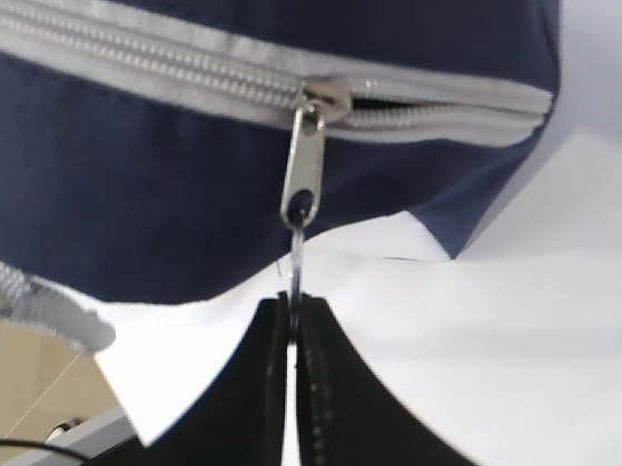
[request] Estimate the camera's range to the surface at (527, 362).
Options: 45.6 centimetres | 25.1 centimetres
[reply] 25.1 centimetres
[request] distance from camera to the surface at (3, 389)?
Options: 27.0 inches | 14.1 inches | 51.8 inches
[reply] 51.8 inches
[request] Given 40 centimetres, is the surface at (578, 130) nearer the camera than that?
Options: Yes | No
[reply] Yes
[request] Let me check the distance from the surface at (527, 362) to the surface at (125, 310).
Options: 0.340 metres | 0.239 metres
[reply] 0.239 metres
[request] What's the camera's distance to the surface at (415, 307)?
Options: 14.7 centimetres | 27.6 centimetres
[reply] 27.6 centimetres
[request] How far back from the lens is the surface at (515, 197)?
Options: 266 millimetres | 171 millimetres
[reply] 266 millimetres
